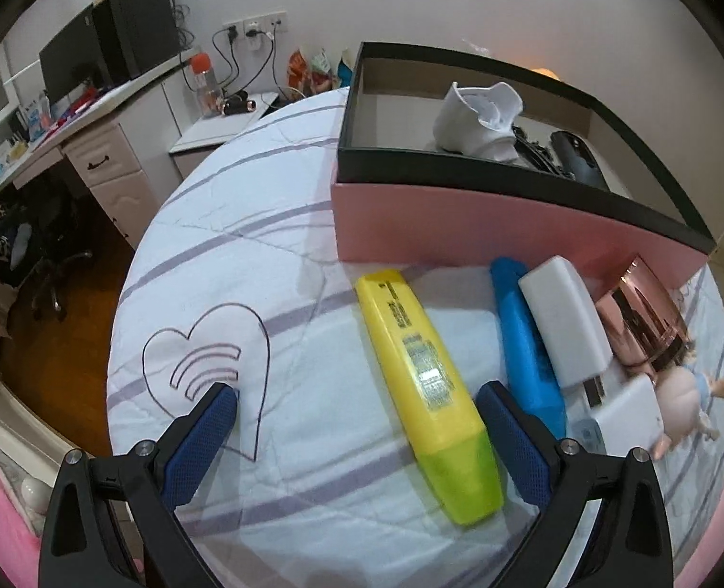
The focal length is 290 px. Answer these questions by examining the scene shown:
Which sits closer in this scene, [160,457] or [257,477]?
[160,457]

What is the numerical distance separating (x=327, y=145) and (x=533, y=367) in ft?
0.615

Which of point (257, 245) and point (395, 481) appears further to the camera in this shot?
point (257, 245)

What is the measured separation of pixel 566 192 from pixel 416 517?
0.450ft

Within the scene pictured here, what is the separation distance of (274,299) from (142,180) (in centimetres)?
89.7

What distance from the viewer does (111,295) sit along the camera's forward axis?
0.964 metres

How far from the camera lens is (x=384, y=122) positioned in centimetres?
20.9

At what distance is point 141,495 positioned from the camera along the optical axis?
42mm

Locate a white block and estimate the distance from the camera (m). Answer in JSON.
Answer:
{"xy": [565, 318], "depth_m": 0.092}

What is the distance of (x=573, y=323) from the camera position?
0.293 feet

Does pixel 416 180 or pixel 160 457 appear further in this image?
pixel 416 180

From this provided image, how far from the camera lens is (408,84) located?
24.3 centimetres

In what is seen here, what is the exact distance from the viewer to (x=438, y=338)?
107mm

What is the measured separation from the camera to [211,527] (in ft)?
0.239

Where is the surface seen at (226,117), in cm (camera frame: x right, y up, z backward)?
(-46.7, 62.0, -81.4)

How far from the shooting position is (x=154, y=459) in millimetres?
56

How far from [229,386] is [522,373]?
0.112 metres

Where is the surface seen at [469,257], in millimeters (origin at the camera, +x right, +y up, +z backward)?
(50, 17, -131)

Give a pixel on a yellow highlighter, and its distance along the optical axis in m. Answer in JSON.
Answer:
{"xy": [429, 392], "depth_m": 0.094}
